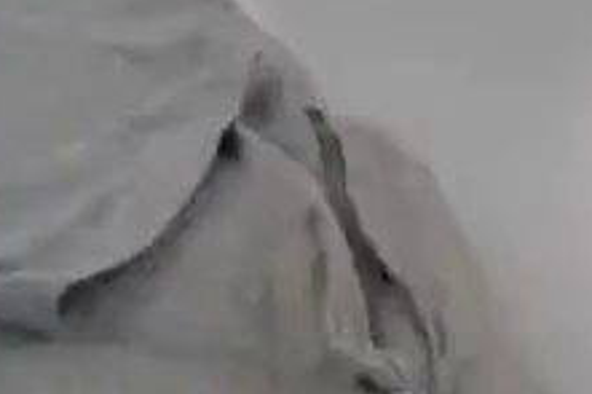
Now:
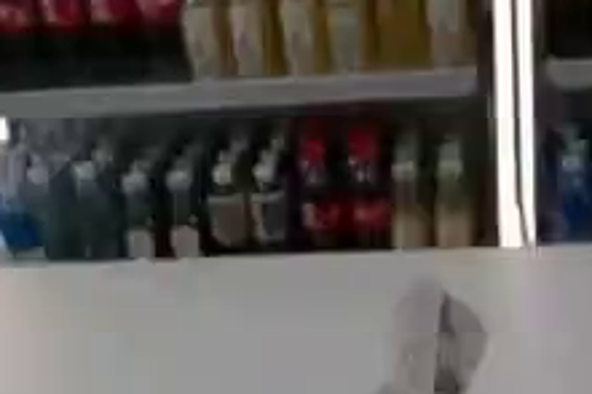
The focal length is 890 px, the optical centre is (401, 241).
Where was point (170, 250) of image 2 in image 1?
out of view
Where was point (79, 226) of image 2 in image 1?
out of view
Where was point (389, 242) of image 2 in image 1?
out of view
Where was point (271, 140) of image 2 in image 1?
out of view
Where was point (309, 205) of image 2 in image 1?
out of view
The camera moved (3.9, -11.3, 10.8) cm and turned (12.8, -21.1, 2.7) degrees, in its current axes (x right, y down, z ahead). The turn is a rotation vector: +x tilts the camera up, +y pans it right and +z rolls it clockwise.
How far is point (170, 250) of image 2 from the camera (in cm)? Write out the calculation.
Same point in image 1: out of view, so can't triangulate
Depth ≈ 145.3 cm
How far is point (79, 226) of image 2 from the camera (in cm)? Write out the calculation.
Same point in image 1: out of view, so can't triangulate
Depth ≈ 143.3 cm
